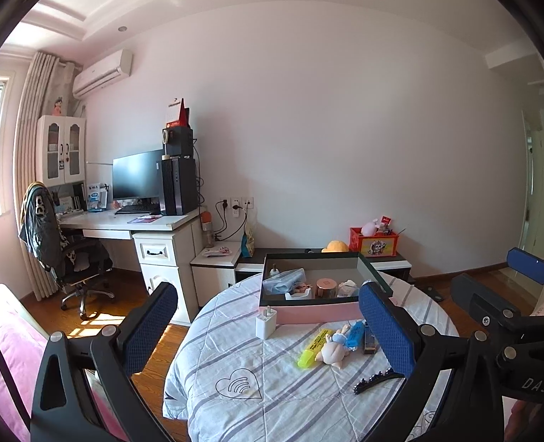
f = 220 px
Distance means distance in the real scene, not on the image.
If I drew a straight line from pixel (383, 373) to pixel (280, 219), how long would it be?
1.40 m.
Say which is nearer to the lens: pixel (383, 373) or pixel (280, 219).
Pixel (383, 373).
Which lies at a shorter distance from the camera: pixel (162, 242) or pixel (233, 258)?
Pixel (162, 242).
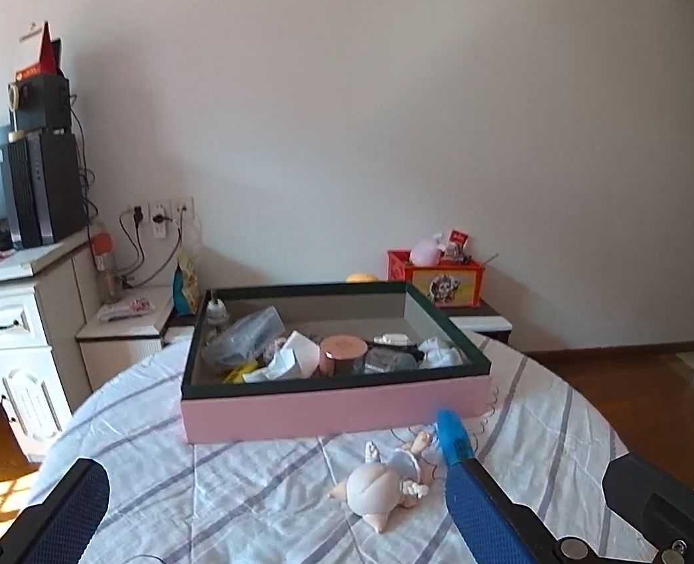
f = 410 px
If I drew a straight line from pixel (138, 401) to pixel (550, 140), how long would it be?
1.85 m.
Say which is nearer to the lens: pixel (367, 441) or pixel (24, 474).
Pixel (367, 441).
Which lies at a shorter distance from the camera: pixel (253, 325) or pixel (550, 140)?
Pixel (253, 325).
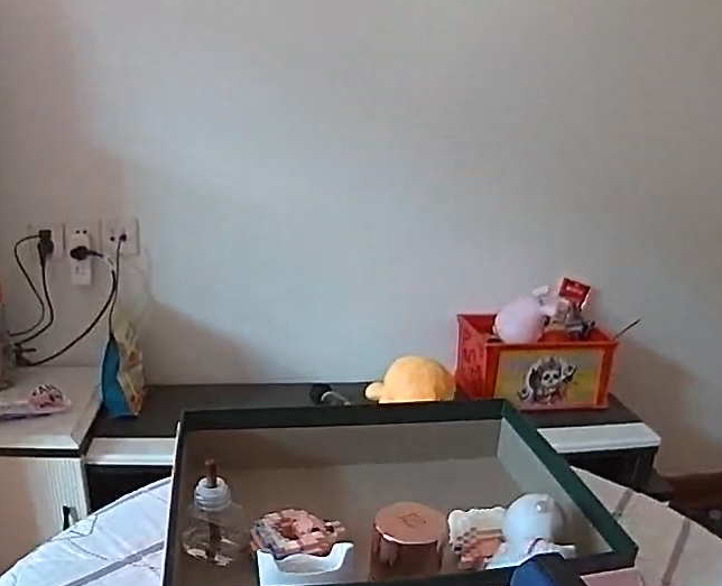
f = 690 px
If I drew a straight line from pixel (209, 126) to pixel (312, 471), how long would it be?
1.06 m.
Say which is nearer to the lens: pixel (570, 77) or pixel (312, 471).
Pixel (312, 471).
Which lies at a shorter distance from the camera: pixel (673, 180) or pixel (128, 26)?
Pixel (128, 26).
